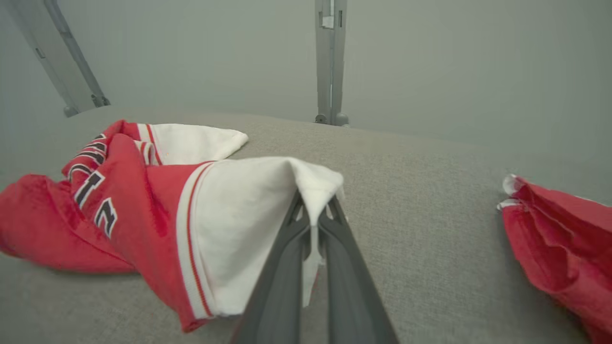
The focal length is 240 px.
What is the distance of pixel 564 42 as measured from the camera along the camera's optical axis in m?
0.443

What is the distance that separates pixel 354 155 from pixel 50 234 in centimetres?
30.5

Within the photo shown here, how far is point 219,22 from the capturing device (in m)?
0.660

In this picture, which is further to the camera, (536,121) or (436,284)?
(536,121)

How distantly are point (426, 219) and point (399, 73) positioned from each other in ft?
1.607

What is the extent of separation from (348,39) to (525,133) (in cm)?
49.7

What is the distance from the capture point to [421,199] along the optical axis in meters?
0.241

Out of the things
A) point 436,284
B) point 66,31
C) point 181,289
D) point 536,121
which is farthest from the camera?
point 66,31

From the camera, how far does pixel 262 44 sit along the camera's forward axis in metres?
0.658

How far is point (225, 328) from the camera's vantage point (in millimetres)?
158

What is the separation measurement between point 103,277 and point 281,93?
637mm

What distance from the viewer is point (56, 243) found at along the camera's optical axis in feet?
0.570

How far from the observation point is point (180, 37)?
0.727 metres

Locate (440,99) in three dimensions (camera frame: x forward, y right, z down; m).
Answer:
(0.594, 0.343, -0.184)

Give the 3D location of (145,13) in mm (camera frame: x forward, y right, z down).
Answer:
(716, -502, -496)

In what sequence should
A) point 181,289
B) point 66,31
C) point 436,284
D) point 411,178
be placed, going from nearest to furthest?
point 181,289, point 436,284, point 411,178, point 66,31

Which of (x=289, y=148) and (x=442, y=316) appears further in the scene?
(x=289, y=148)

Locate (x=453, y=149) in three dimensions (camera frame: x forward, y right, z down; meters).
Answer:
(0.321, 0.203, -0.030)

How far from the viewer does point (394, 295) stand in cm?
16.9

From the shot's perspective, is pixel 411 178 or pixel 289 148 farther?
pixel 289 148

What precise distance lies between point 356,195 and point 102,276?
0.785ft

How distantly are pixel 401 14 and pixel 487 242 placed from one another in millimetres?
526

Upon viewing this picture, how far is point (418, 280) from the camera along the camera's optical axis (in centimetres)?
17.7
